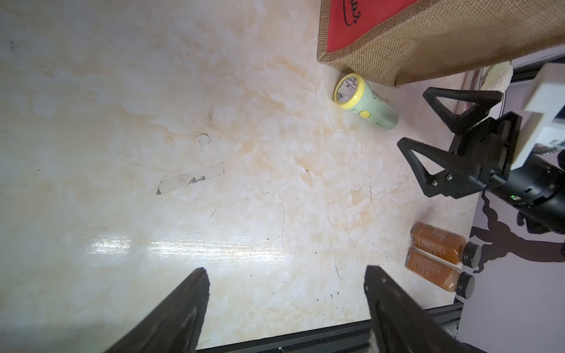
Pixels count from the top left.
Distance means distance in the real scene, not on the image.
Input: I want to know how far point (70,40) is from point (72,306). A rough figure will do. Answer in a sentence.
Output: The straight-line distance between point (70,40) and point (72,306) is 8 inches.
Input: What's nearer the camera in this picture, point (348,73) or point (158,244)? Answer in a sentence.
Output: Of point (348,73) and point (158,244), nearest the camera position is point (158,244).
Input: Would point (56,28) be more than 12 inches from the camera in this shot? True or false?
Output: False.
